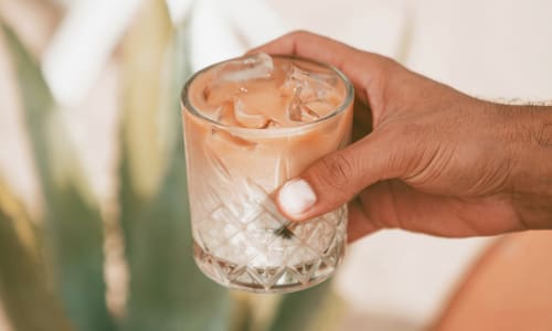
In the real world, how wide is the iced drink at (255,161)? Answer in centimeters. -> 7.6
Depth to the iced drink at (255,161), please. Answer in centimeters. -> 54.6
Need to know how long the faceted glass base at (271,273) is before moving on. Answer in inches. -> 2.6
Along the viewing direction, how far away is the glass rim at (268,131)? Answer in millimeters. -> 537
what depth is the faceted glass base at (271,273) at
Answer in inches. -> 23.1
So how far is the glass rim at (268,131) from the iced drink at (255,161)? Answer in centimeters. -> 1.7
